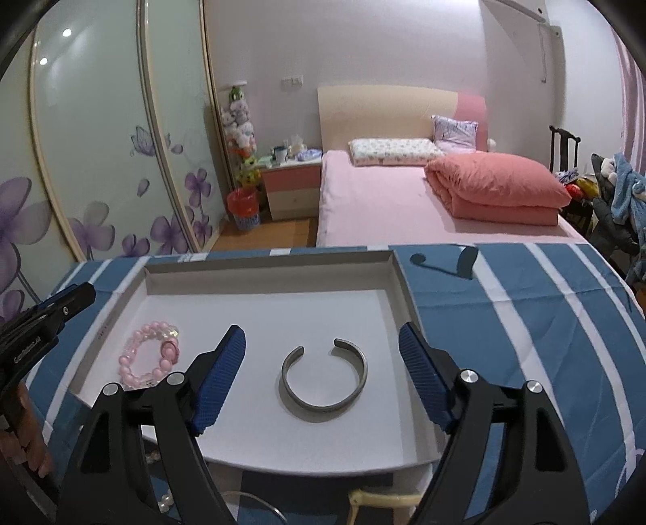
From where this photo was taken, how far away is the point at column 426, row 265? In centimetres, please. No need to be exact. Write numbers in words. twenty-nine centimetres
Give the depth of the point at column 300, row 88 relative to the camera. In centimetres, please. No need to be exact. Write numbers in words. one hundred sixty-six centimetres
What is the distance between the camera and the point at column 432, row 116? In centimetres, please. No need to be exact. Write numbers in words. one hundred sixty-four centimetres
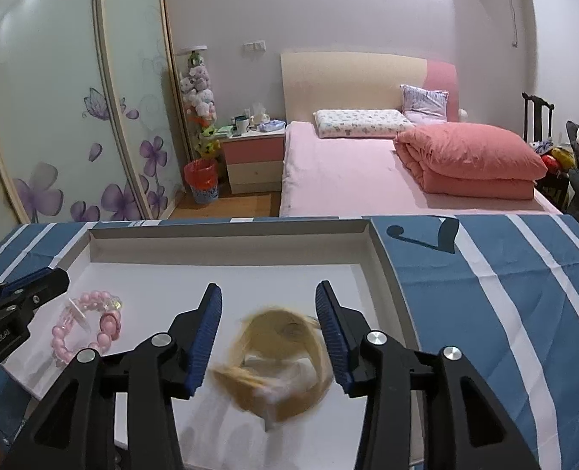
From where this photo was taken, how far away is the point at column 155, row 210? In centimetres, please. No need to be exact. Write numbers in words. one hundred sixty-two centimetres
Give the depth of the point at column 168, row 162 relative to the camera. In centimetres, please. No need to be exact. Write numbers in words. one hundred eighty centimetres
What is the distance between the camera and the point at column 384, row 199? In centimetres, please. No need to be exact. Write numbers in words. ninety-five centimetres
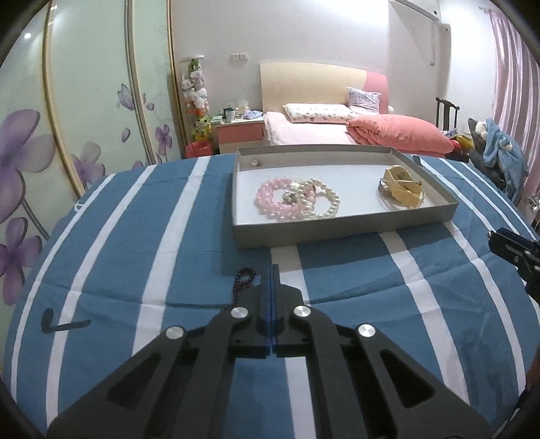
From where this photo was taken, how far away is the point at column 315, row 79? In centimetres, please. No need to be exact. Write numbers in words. one hundred seventy-four centimetres
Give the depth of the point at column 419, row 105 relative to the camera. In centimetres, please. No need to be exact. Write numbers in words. one hundred ninety-three centimetres
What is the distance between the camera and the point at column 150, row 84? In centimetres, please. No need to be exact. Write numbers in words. one hundred fifteen centimetres
